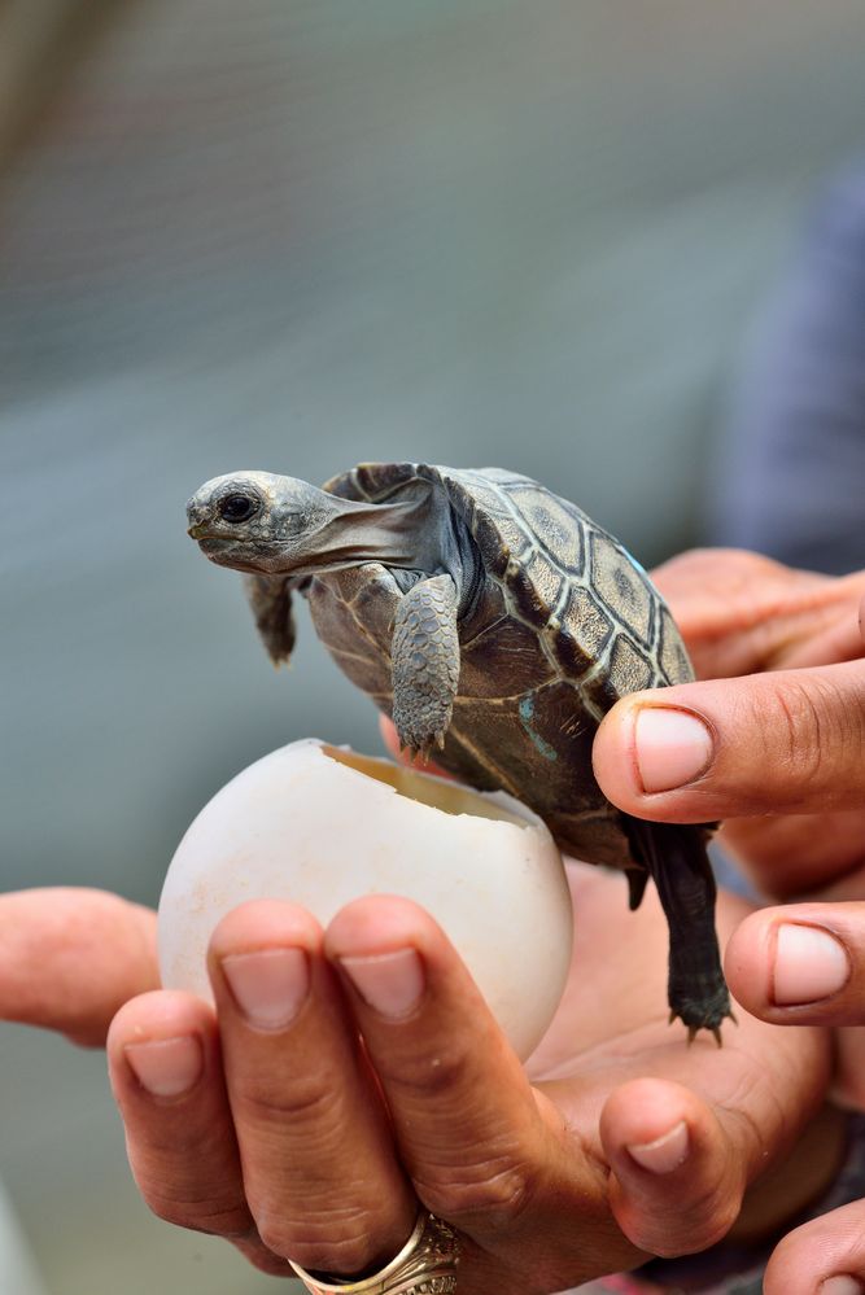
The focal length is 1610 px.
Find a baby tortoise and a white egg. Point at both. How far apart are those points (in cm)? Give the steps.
Baby tortoise: at (484, 650), depth ≈ 22.1 cm
White egg: at (374, 852), depth ≈ 21.0 cm
Gap in the image plane ≈ 3.0 cm
Depth gap = 22.1 - 21.0 = 1.1 cm
Distance = √(gap in the image plane² + depth gap²) = √(3.0² + 1.1²) = 3.2 cm
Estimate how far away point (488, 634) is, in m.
0.22
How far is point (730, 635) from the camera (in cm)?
31.6
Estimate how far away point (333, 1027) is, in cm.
19.4
